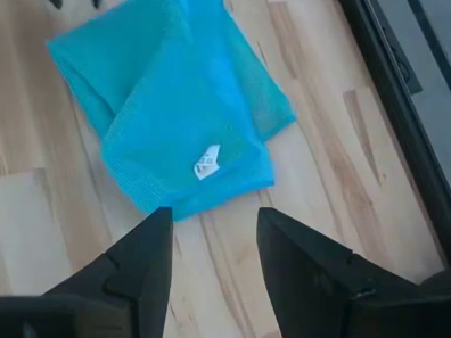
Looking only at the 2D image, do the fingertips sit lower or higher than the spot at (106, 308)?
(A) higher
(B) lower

(A) higher

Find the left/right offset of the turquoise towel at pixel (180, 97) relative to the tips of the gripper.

left 1.1 centimeters

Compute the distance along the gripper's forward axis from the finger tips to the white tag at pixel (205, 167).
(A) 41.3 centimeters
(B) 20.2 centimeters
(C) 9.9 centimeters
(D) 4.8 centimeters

(B) 20.2 centimeters

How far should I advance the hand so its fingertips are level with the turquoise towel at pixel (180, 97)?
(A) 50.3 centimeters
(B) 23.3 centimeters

(B) 23.3 centimeters

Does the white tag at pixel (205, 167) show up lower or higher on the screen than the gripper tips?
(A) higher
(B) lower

(A) higher

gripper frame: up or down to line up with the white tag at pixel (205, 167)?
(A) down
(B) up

(A) down

